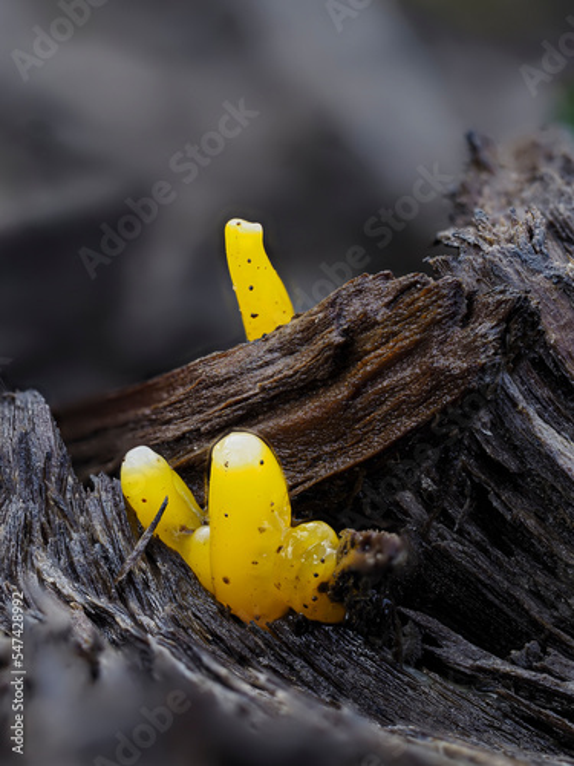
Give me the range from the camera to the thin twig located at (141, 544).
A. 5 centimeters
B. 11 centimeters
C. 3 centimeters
A
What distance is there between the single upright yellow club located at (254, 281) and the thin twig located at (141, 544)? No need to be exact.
2 centimeters
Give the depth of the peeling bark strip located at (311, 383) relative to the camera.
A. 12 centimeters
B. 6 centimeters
B
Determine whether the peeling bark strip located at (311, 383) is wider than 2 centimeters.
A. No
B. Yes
A
